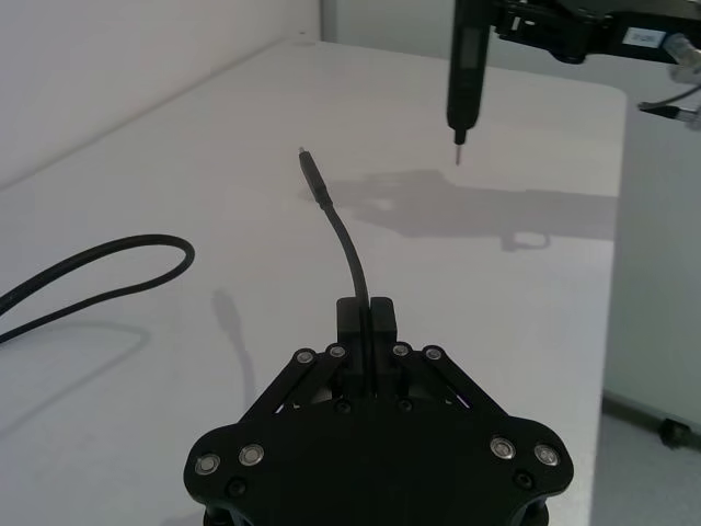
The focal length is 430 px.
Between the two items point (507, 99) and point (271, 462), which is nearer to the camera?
point (271, 462)

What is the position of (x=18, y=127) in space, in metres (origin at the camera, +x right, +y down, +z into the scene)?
(-0.338, -0.140, 0.435)

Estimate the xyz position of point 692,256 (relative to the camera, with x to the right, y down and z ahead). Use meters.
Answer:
(0.620, -0.014, 0.770)

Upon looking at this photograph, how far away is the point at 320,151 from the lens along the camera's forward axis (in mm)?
505

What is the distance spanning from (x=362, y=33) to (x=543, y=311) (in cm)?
70.5

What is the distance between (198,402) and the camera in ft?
0.92

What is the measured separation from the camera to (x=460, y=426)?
0.11 m

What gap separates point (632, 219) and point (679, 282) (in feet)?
0.51

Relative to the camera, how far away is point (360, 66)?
70.3 centimetres

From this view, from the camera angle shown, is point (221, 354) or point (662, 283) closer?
point (221, 354)

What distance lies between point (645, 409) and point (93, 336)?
1159mm

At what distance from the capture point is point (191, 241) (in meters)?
0.39

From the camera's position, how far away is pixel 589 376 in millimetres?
275

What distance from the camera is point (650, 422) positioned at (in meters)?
1.06

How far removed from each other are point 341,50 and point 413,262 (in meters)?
0.55

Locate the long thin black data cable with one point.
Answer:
(345, 247)

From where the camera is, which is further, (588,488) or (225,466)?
(588,488)

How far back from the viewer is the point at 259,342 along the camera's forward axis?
1.015 feet
